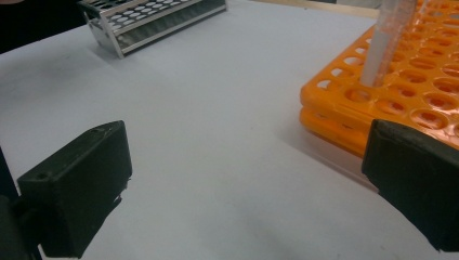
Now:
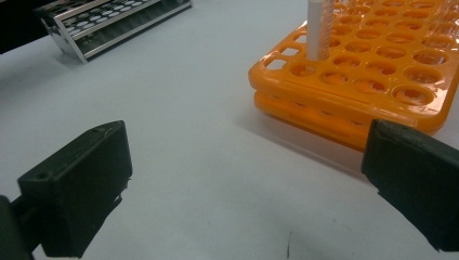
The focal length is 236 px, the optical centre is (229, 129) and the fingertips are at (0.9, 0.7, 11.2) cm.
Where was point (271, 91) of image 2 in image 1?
[317, 109]
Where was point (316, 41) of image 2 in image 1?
[374, 67]
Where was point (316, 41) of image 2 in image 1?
[375, 68]
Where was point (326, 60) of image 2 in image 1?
[381, 87]
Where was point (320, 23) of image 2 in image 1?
[382, 51]
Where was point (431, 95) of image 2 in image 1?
out of view
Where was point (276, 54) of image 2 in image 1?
[329, 74]
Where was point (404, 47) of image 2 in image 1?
out of view
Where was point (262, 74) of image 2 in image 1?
[315, 93]
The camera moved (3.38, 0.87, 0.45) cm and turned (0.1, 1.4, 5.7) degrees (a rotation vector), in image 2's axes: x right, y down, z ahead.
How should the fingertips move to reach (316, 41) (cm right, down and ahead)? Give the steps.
Same point in image 1: (374, 67)
Lens distortion: small
With the camera's turn undone = (374, 67) rotated by (-0.1, -1.4, -5.7) degrees = (359, 55)
Disparity in x = 359 - 316 = 43 px
Pixels from centre = 359 - 229 = 130 px
Depth = (focal length · move right - pixels from centre · move ahead) / disparity = (236 · 3.38 - 130 · 0.45) / 43 = (797.68 - 58.5) / 43 = 739.18 / 43 = 17.2 cm
Right of the camera = (x - centre x) · depth / focal length = (316 - 229) · 17.2 / 236 = 6.3 cm
Down from the camera = (y - centre y) · depth / focal length = (41 - 129) · 17.2 / 236 = -6.4 cm
Offset = (right, down, depth) - fingertips = (6.3, -6.4, 17.2) - (0.9, 0.7, 11.2) = (5.4, -7.1, 6.0) cm
Between the fingers? no
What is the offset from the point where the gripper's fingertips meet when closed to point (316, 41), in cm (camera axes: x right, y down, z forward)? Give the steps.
Same point in image 1: (375, 68)
Lens distortion: small
With the camera's turn undone = (375, 68) rotated by (-0.1, -1.4, -5.7) degrees = (360, 56)
Disparity in x = 360 - 316 = 44 px
Pixels from centre = 360 - 229 = 131 px
Depth = (focal length · move right - pixels from centre · move ahead) / disparity = (236 · 3.38 - 131 · 0.45) / 44 = (797.68 - 58.95) / 44 = 738.73 / 44 = 16.8 cm
Right of the camera = (x - centre x) · depth / focal length = (316 - 229) · 16.8 / 236 = 6.2 cm
Down from the camera = (y - centre y) · depth / focal length = (41 - 129) · 16.8 / 236 = -6.3 cm
Offset = (right, down, depth) - fingertips = (6.2, -6.3, 16.8) - (0.9, 0.7, 11.2) = (5.3, -7.0, 5.6) cm
Between the fingers? no
